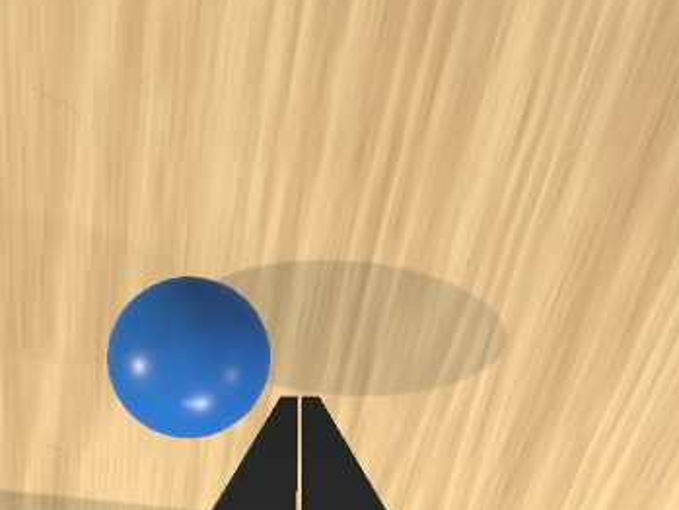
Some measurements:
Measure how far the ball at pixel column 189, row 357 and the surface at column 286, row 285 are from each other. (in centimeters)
Roughly 7.1 centimeters.
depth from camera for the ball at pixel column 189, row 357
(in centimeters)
Roughly 25.4 centimeters.
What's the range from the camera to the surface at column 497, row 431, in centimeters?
Roughly 34.5 centimeters.
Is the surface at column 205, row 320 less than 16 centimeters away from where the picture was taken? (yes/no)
No.
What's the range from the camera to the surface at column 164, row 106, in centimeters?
Roughly 28.3 centimeters.
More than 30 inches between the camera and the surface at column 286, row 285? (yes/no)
No.
